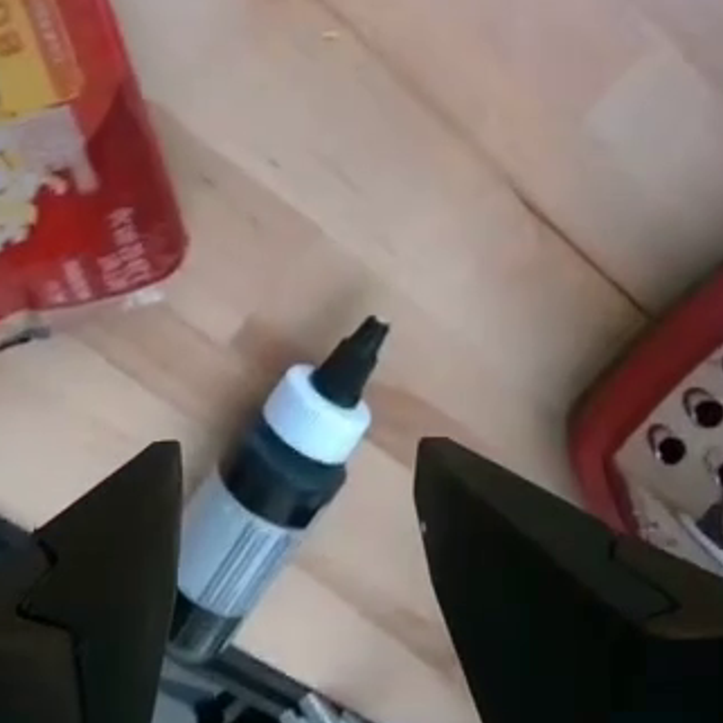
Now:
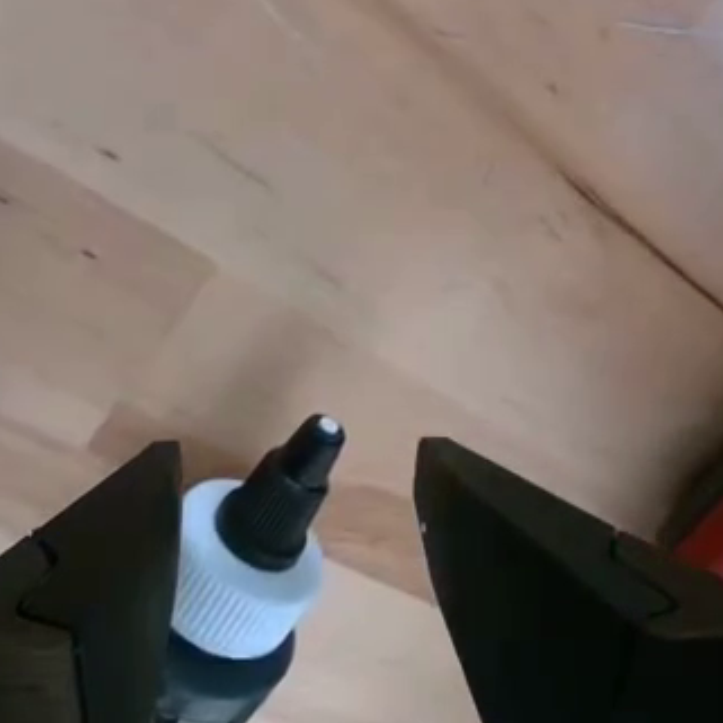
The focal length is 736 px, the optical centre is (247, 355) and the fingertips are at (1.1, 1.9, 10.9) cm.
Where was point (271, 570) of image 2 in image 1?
[340, 411]
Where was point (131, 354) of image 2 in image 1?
[266, 282]
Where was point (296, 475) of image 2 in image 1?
[360, 349]
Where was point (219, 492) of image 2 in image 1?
[309, 367]
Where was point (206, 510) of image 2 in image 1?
[303, 374]
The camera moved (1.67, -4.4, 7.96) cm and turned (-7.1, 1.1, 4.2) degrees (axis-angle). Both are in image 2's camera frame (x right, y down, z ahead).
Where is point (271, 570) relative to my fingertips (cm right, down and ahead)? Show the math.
In image 1: (340, 411)
Lens distortion: small
Without the rotation = (340, 411) rotated by (7.1, -1.1, -4.2) degrees = (326, 313)
Disparity in y = 313 - 570 = -257 px
Pixels from centre = 313 - 355 = -42 px
Depth = (focal length × move down - pixels from centre × move ahead) / disparity = (736 × (-4.4) - (-42) × 7.96) / (-257) = (-3238.4 - (-334.32)) / (-257) = -2904.08 / (-257) = 11.3 cm
Right of the camera = (x - centre x) × depth / focal length = (271 - 247) × 11.3 / 736 = 0.4 cm
Down from the camera = (y - centre y) × depth / focal length = (570 - 355) × 11.3 / 736 = 3.3 cm
Offset = (right, down, depth) - fingertips = (0.4, 3.3, 11.3) - (1.1, 1.9, 10.9) = (-0.7, 1.4, 0.4) cm
Between the fingers? maybe
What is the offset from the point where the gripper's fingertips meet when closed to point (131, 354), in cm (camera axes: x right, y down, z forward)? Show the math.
In image 1: (266, 282)
Lens distortion: small
Without the rotation = (266, 282) rotated by (7.1, -1.1, -4.2) degrees = (243, 188)
Disparity in y = 188 - 354 = -166 px
Pixels from centre = 188 - 355 = -167 px
Depth = (focal length × move down - pixels from centre × move ahead) / disparity = (736 × (-4.4) - (-167) × 7.96) / (-166) = (-3238.4 - (-1329.32)) / (-166) = -1909.08 / (-166) = 11.5 cm
Right of the camera = (x - centre x) × depth / focal length = (131 - 247) × 11.5 / 736 = -1.8 cm
Down from the camera = (y - centre y) × depth / focal length = (354 - 355) × 11.5 / 736 = 0.0 cm
Offset = (right, down, depth) - fingertips = (-1.8, 0.0, 11.5) - (1.1, 1.9, 10.9) = (-2.9, -1.9, 0.6) cm
Between the fingers? maybe
